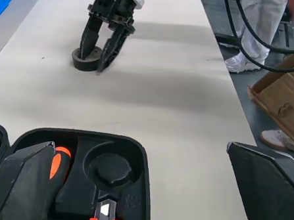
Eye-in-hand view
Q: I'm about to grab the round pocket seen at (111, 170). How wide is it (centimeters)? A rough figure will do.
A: Looks like 5 cm.
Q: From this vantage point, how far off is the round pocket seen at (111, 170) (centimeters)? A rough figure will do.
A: Roughly 25 cm.
